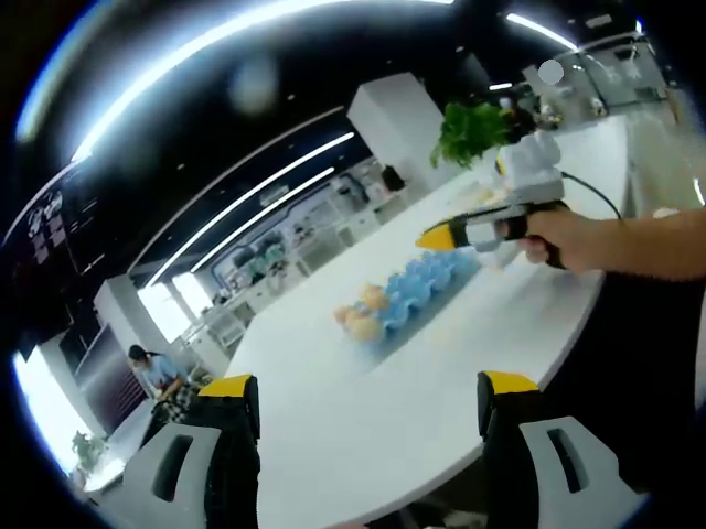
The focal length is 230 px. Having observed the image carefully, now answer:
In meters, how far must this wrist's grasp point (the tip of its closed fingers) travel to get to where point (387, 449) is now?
0.141

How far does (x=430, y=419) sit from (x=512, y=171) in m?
0.255

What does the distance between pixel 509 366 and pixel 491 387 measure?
0.141 metres

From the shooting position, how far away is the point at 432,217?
838mm

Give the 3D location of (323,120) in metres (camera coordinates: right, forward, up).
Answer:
(-0.761, 3.745, 2.760)

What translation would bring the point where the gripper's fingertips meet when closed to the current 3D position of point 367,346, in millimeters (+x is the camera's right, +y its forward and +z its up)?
(9, 244, -79)

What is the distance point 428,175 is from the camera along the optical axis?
3305mm

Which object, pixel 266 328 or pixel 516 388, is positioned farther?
pixel 266 328

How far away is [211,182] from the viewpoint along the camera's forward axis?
10.489 feet

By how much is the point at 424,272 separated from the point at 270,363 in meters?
0.423

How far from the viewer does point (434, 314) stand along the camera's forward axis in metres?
0.340

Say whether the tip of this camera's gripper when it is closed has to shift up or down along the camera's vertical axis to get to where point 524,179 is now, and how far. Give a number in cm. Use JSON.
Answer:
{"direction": "up", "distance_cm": 13.6}

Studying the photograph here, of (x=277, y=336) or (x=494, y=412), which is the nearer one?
(x=494, y=412)

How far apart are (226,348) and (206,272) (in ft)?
9.379

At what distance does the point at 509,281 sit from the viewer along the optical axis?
291 millimetres

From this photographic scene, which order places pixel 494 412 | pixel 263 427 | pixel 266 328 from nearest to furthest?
pixel 494 412, pixel 263 427, pixel 266 328

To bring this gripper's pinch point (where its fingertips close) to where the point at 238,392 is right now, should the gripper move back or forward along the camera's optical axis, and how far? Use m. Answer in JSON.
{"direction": "back", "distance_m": 0.043}

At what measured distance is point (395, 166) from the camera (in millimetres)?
3715

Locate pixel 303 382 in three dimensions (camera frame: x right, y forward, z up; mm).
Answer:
(-106, 366, -203)

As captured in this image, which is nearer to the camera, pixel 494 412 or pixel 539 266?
pixel 494 412

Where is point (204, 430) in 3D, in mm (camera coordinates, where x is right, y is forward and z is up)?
(-55, 51, -56)

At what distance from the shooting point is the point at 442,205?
0.918m

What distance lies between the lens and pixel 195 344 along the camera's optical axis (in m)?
2.417

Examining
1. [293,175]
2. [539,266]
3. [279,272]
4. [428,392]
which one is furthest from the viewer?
[293,175]

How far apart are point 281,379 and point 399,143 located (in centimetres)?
357.2

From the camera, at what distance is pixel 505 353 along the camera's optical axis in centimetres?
20.0

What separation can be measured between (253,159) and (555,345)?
175.79 inches
